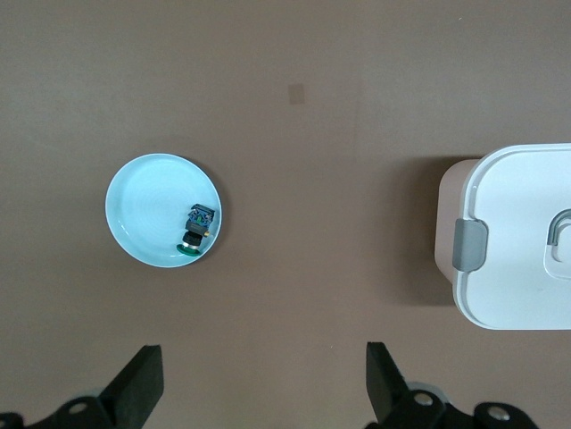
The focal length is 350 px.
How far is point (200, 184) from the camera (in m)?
0.554
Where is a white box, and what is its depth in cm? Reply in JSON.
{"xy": [522, 241], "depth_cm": 41.5}
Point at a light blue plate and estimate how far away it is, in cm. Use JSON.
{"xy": [143, 206], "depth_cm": 56.1}
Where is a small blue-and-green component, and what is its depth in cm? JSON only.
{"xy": [196, 229], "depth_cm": 54.1}
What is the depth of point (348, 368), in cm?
62.5
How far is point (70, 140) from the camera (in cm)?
54.4
